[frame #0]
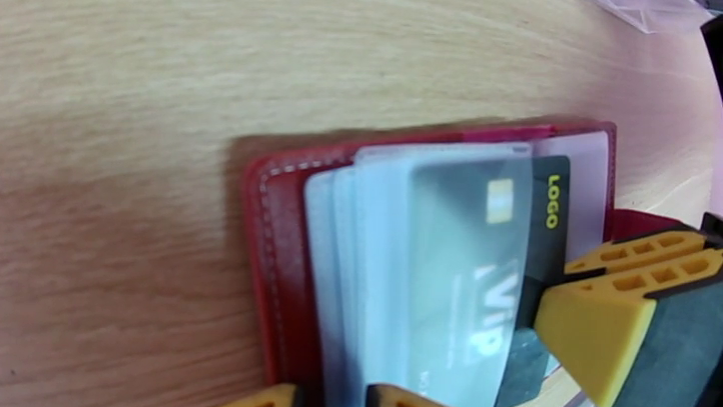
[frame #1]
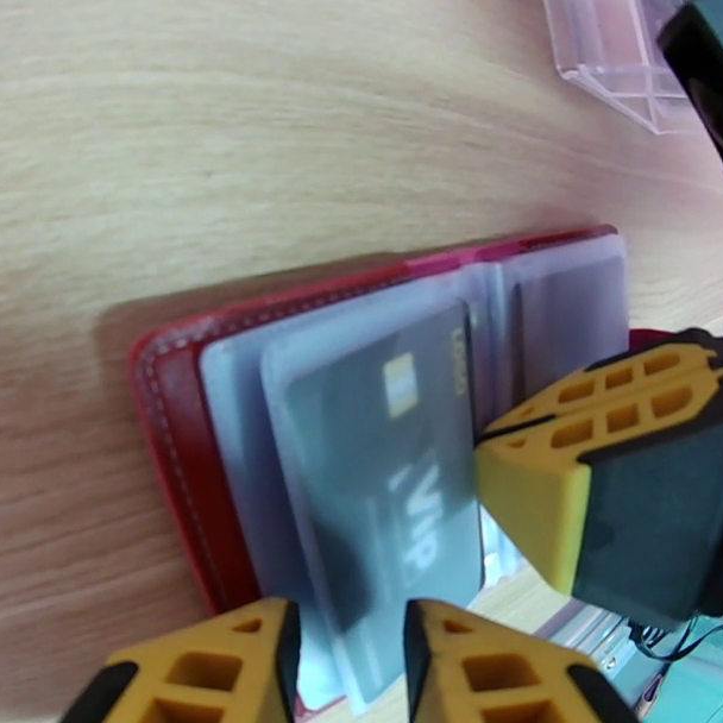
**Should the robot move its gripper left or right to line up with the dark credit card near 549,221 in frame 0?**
right

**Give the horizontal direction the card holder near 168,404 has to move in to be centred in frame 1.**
right

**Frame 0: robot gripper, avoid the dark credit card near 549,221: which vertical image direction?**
down

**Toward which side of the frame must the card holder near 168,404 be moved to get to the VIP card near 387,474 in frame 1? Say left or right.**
right

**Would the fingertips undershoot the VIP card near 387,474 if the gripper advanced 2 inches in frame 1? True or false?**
false

